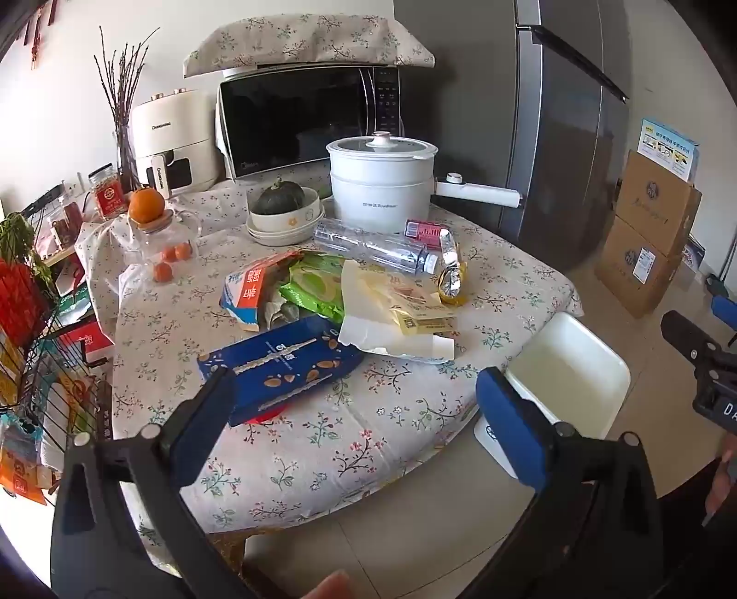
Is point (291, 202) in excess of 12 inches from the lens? yes
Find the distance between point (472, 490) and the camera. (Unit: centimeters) around 44 centimeters
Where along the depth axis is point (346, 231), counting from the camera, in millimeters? around 487 millimeters
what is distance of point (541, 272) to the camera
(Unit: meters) around 0.47 meters
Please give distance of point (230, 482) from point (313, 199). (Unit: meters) around 0.53 meters
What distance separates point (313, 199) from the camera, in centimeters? around 58 centimeters
